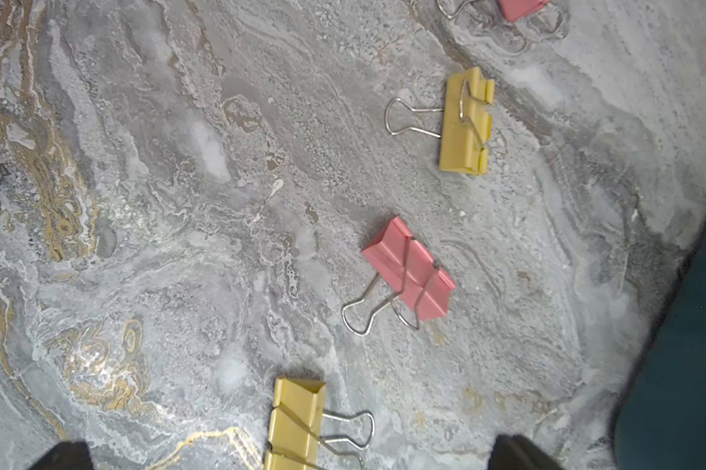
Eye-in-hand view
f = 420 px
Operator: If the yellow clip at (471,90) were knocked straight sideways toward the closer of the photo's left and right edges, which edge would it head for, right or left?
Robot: Right.
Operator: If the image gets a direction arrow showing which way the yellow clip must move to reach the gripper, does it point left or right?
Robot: Left.
